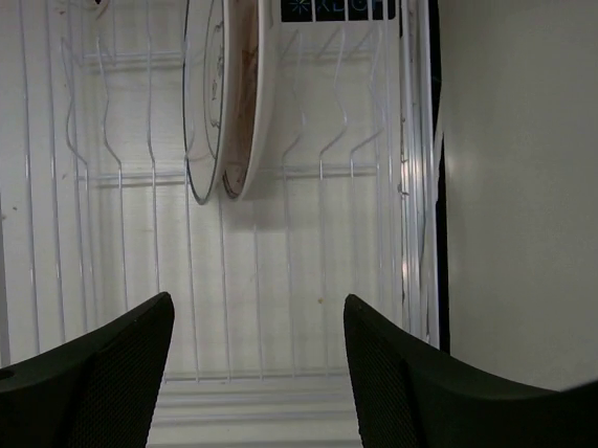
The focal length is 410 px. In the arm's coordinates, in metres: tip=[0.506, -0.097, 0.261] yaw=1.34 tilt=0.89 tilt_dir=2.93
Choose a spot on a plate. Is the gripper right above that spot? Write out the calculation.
Plate: at (248, 79)
Going straight down, the gripper lands at: (276, 274)
Error right in the picture ~ -0.012 m
Error up in the picture ~ 0.116 m
Picture right, in the arm's axes = (cos(yaw), sin(yaw)) = (cos(1.34), sin(1.34)) = (0.229, 0.973)
Picture up, in the arm's axes = (-sin(yaw), cos(yaw)) = (-0.973, 0.229)
Move = error right * picture right + error up * picture up = -0.012 * (0.229, 0.973) + 0.116 * (-0.973, 0.229) = (-0.116, 0.015) m
New position = tip + move = (0.506, -0.097) + (-0.116, 0.015) = (0.390, -0.082) m
Distance to move = sqrt((-0.116)**2 + 0.015**2) = 0.117 m
Lined up (within 0.02 m)? 0.117 >= 0.02, so no
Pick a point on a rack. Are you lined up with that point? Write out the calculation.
Rack: at (100, 225)
Going straight down, the gripper lands at: (276, 274)
Error right in the picture ~ -0.173 m
Error up in the picture ~ 0.046 m
Picture right, in the arm's axes = (cos(yaw), sin(yaw)) = (cos(1.34), sin(1.34)) = (0.229, 0.973)
Picture up, in the arm's axes = (-sin(yaw), cos(yaw)) = (-0.973, 0.229)
Move = error right * picture right + error up * picture up = -0.173 * (0.229, 0.973) + 0.046 * (-0.973, 0.229) = (-0.084, -0.158) m
New position = tip + move = (0.506, -0.097) + (-0.084, -0.158) = (0.422, -0.255) m
Distance to move = sqrt((-0.084)**2 + (-0.158)**2) = 0.179 m
Lined up (within 0.02 m)? 0.179 >= 0.02, so no
